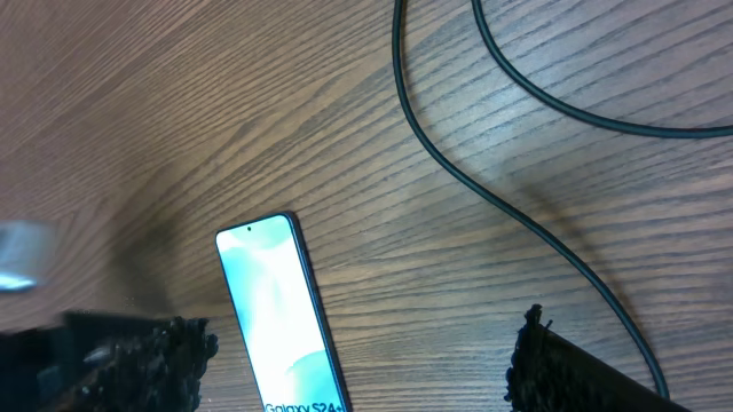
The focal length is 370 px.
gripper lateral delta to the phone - Left by 6.1 cm.
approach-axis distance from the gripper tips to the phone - 13.9 cm.
